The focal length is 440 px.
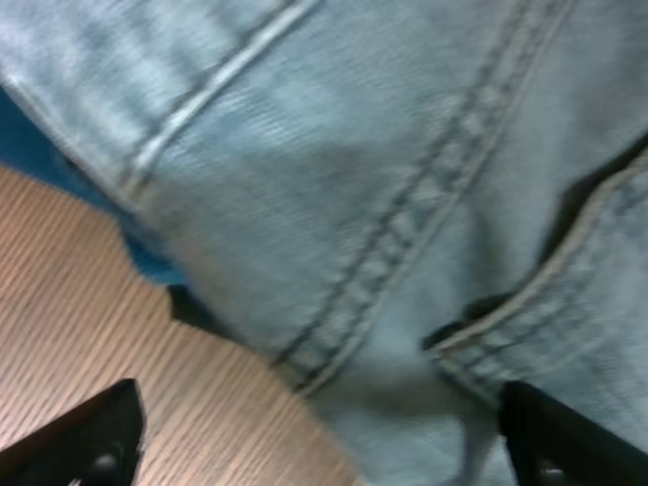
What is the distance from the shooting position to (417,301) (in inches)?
3.33

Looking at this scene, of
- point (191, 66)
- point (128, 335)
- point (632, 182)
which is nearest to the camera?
point (191, 66)

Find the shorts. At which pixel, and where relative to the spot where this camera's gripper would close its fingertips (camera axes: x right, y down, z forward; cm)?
(444, 162), offset (2.0, -4.9, -1.8)

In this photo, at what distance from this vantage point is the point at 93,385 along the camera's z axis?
154 millimetres

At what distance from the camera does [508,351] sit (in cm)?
9.0

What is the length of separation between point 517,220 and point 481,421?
0.152 feet

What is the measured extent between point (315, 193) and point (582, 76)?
0.195ft

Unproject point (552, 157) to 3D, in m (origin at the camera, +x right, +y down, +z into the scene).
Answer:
(0.046, -0.017, 0.087)

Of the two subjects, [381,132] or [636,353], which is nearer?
[381,132]

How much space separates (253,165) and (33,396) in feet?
0.441

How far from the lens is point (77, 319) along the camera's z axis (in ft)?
0.498

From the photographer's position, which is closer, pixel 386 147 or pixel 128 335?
pixel 386 147

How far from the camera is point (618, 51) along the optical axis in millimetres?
86

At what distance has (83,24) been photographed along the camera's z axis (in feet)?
0.219

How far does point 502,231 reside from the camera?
0.277ft

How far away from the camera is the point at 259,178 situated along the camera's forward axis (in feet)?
0.241

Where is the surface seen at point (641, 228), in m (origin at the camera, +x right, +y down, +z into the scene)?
(0.069, -0.003, 0.092)

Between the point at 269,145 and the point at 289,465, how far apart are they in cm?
14.0
